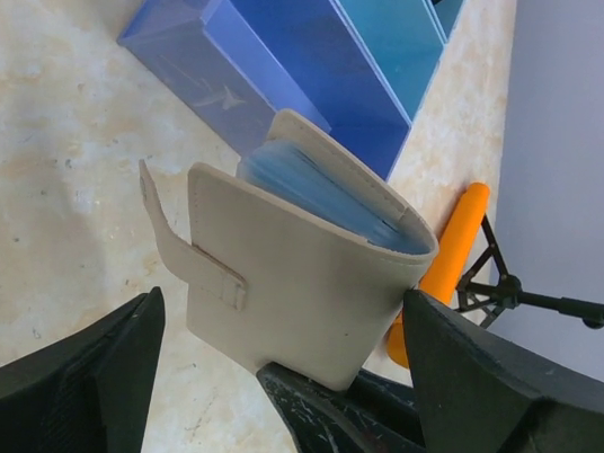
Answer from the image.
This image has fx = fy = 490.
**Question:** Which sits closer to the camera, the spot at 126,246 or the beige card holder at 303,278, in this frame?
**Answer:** the beige card holder at 303,278

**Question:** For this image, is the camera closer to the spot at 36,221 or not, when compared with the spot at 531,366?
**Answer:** no

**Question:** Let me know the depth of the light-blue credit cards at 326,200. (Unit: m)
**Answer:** approx. 0.155 m

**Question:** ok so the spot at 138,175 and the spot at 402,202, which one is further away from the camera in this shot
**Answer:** the spot at 138,175

